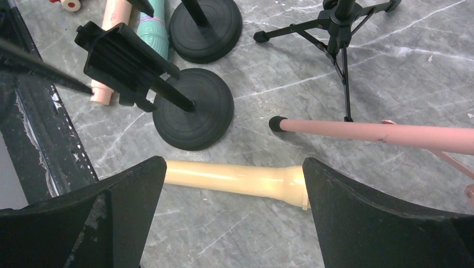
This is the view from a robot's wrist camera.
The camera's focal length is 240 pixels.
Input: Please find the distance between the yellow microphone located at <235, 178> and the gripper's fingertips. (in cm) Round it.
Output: 13 cm
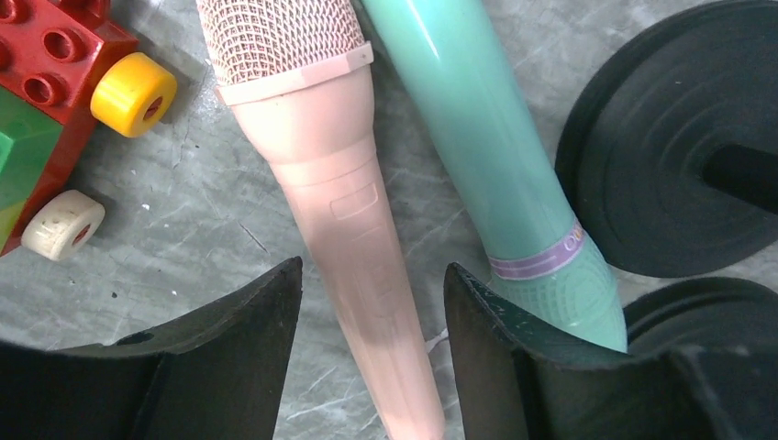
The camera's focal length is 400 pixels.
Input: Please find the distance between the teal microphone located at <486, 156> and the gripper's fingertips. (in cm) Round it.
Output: 6 cm
